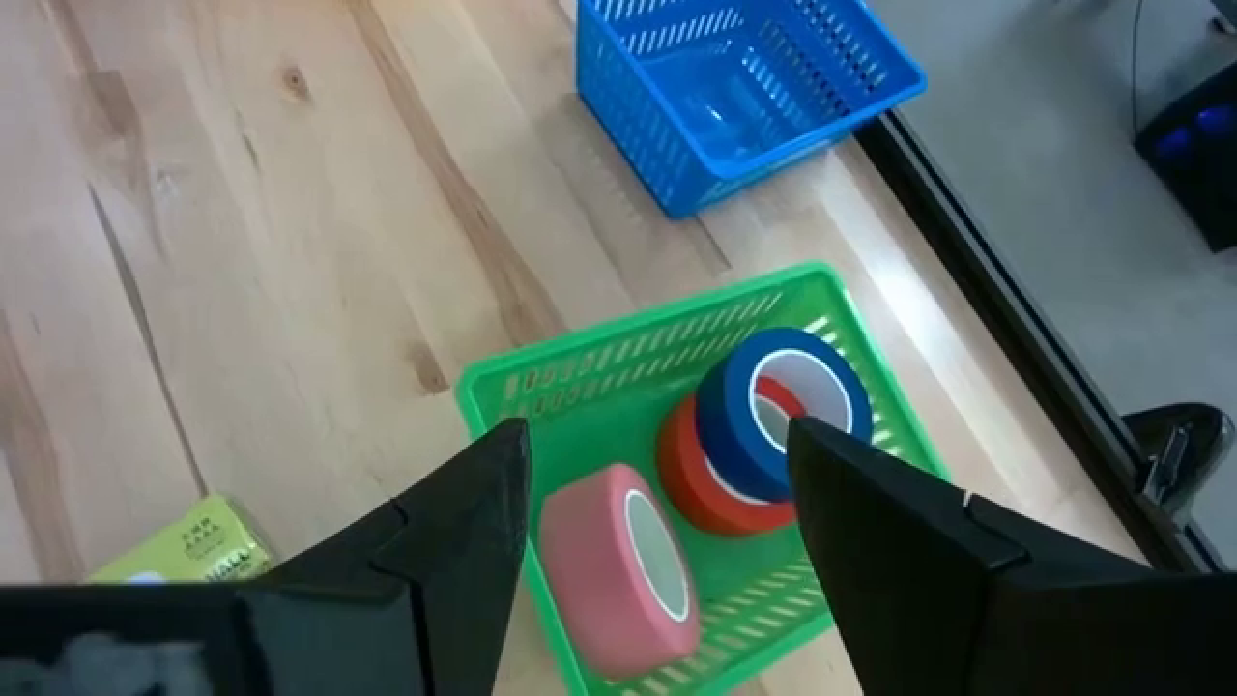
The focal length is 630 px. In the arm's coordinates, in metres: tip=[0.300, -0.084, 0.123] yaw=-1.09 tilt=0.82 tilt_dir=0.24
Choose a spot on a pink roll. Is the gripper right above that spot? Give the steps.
Pink roll: at (619, 561)
Going straight down, the gripper lands at: (581, 523)
Error right in the picture ≈ 0.011 m
Error up in the picture ≈ -0.011 m
Picture right, in the arm's axes = (cos(yaw), sin(yaw)) = (cos(-1.09), sin(-1.09)) = (0.462, -0.887)
Picture up, in the arm's axes = (-sin(yaw), cos(yaw)) = (0.887, 0.462)
Move = error right * picture right + error up * picture up = 0.011 * (0.462, -0.887) + (-0.011) * (0.887, 0.462) = (-0.005, -0.015) m
Goal = tip + move = (0.300, -0.084) + (-0.005, -0.015) = (0.295, -0.099) m
Distance to move = sqrt((-0.005)^2 + (-0.015)^2) = 0.016 m
Lined up (within 0.02 m)? 0.016 < 0.02, so yes
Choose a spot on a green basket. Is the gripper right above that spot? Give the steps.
Green basket: at (580, 368)
Going straight down, the gripper lands at: (581, 523)
Error right in the picture ≈ 0.002 m
Error up in the picture ≈ 0.053 m
Picture right, in the arm's axes = (cos(yaw), sin(yaw)) = (cos(-1.09), sin(-1.09)) = (0.462, -0.887)
Picture up, in the arm's axes = (-sin(yaw), cos(yaw)) = (0.887, 0.462)
Move = error right * picture right + error up * picture up = 0.002 * (0.462, -0.887) + 0.053 * (0.887, 0.462) = (0.048, 0.023) m
Goal = tip + move = (0.300, -0.084) + (0.048, 0.023) = (0.348, -0.061) m
Distance to move = sqrt(0.048^2 + 0.023^2) = 0.053 m
Lined up (within 0.02 m)? 0.053 >= 0.02, so no
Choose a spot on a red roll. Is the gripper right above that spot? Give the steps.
Red roll: at (696, 474)
Going straight down, the gripper lands at: (581, 523)
Error right in the picture ≈ 0.048 m
Error up in the picture ≈ 0.022 m
Picture right, in the arm's axes = (cos(yaw), sin(yaw)) = (cos(-1.09), sin(-1.09)) = (0.462, -0.887)
Picture up, in the arm's axes = (-sin(yaw), cos(yaw)) = (0.887, 0.462)
Move = error right * picture right + error up * picture up = 0.048 * (0.462, -0.887) + 0.022 * (0.887, 0.462) = (0.042, -0.032) m
Goal = tip + move = (0.300, -0.084) + (0.042, -0.032) = (0.342, -0.116) m
Distance to move = sqrt(0.042^2 + (-0.032)^2) = 0.053 m
Lined up (within 0.02 m)? 0.053 >= 0.02, so no
